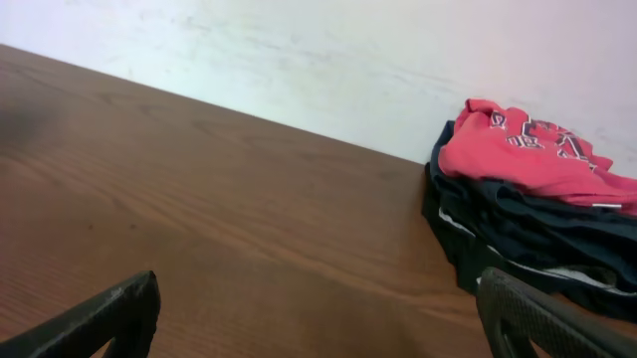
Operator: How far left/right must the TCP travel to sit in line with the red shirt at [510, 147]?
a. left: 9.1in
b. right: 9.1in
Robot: b. right: 9.1in
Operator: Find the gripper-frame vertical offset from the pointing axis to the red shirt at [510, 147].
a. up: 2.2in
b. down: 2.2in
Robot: b. down: 2.2in
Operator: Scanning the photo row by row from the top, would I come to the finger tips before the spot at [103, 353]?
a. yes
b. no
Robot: a. yes
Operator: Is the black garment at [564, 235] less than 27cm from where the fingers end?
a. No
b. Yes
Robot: a. No
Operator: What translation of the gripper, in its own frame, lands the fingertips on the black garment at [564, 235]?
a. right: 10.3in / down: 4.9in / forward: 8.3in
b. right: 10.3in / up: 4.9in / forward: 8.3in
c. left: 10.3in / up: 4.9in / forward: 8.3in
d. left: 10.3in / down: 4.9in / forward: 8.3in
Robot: a. right: 10.3in / down: 4.9in / forward: 8.3in
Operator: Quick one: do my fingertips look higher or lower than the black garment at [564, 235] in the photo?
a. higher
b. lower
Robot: b. lower
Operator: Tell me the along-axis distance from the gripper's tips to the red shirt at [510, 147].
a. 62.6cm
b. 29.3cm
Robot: b. 29.3cm
